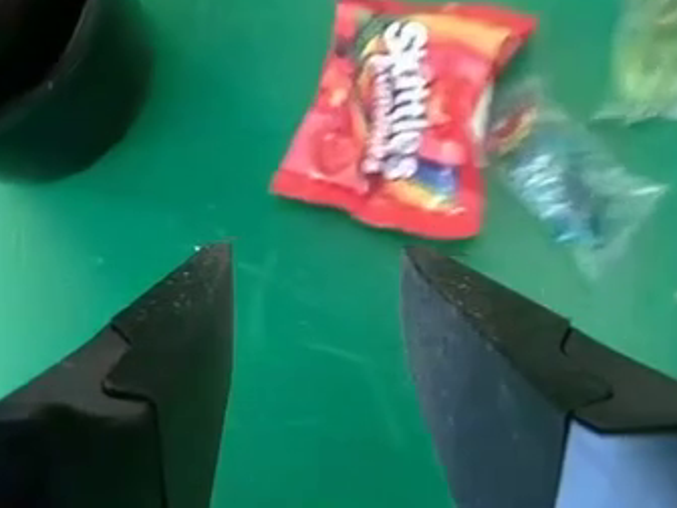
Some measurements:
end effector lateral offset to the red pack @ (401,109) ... Right 1.7 inches.
